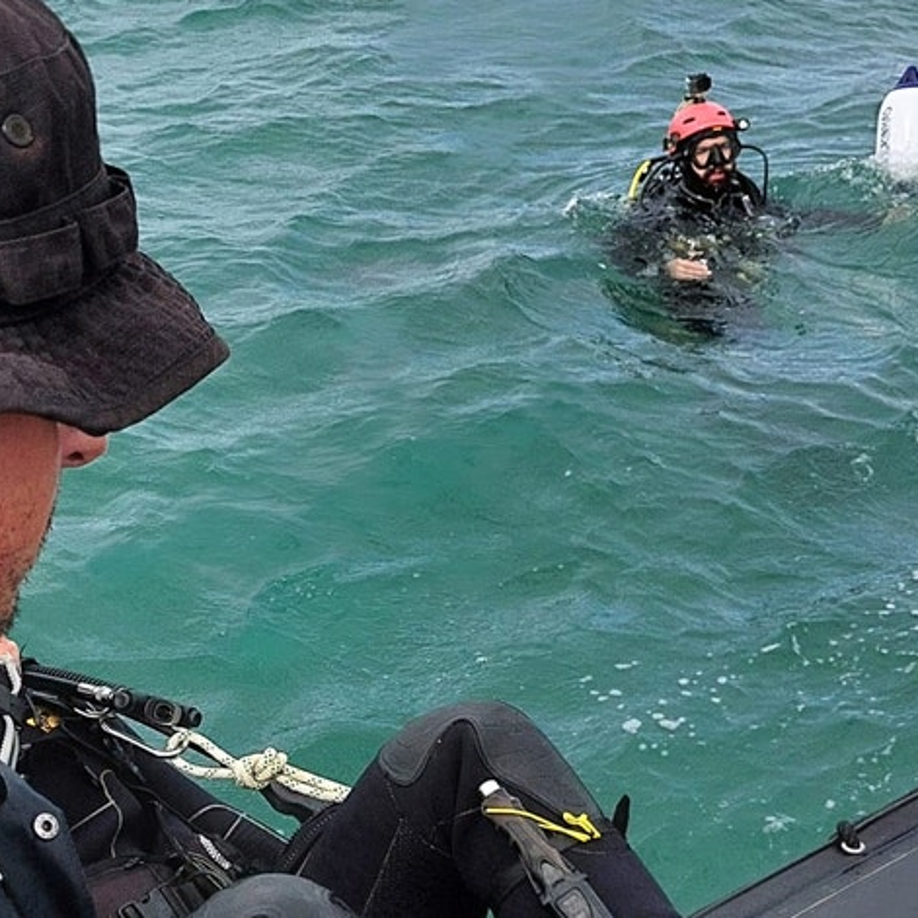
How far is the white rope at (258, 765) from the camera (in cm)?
289.5
